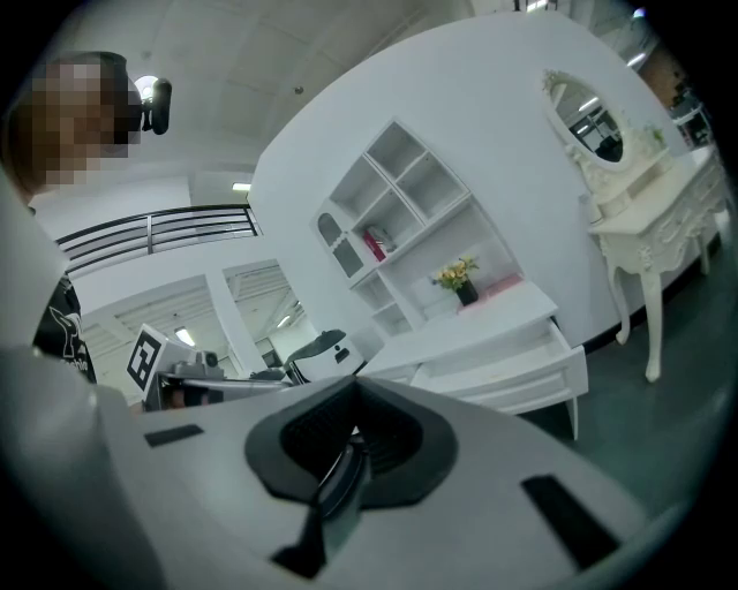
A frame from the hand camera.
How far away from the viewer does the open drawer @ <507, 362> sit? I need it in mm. 511 millimetres
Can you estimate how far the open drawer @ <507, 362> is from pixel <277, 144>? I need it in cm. 297.2 centimetres
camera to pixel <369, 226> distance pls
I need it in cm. 125.2 centimetres
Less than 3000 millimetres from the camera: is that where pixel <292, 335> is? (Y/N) N
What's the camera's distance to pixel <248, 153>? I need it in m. 2.957 metres
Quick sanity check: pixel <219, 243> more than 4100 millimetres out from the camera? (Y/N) N
